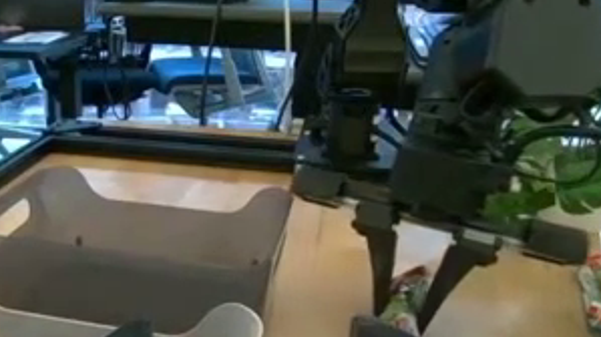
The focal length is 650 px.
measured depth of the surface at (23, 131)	3313 mm
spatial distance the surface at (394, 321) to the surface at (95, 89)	2387 mm
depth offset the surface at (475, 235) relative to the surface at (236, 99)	-2545 mm
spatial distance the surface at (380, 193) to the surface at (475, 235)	63 mm
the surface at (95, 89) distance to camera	2604 mm
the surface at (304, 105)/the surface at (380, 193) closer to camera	the surface at (380, 193)
